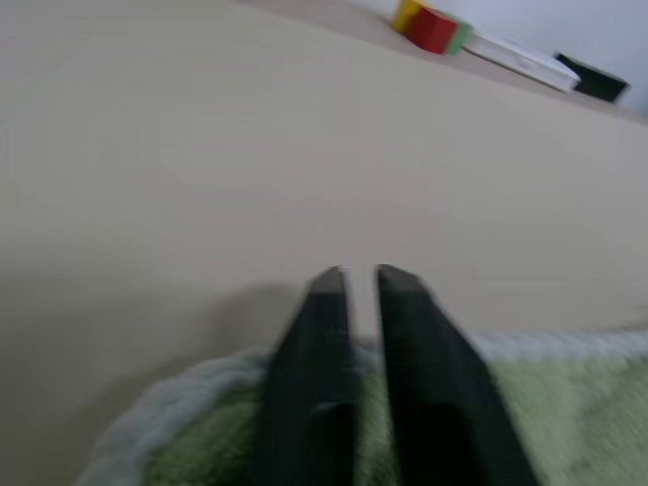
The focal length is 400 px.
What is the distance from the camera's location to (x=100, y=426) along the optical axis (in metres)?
0.07

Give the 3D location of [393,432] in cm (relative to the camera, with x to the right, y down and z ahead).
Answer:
(1.2, 3.3, 7.1)

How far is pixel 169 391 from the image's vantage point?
0.08 metres

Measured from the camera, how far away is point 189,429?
0.249 ft

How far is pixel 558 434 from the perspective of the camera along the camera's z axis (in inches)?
4.17

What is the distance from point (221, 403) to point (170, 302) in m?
0.03

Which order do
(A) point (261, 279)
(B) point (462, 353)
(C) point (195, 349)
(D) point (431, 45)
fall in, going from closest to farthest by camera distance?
(B) point (462, 353)
(C) point (195, 349)
(A) point (261, 279)
(D) point (431, 45)

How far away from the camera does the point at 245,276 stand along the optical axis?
11.8 centimetres

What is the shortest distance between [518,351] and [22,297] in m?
0.13

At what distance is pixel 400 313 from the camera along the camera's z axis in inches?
3.01

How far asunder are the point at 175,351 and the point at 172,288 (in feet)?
0.07

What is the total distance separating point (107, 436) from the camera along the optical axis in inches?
2.90

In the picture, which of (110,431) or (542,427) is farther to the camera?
(542,427)

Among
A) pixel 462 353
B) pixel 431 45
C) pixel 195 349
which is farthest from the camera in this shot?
pixel 431 45

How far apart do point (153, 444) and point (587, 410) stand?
0.12m

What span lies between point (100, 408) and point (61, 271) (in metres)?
0.04

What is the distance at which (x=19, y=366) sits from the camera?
0.260 ft

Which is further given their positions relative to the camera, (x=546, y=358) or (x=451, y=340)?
(x=546, y=358)

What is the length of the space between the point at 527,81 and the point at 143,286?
680 millimetres

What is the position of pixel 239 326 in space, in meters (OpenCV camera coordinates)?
(-0.022, 0.021, 0.103)

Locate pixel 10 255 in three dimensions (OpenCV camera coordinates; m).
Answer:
(-0.078, 0.002, 0.097)

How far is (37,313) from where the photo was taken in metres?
0.09

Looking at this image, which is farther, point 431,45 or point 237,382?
point 431,45
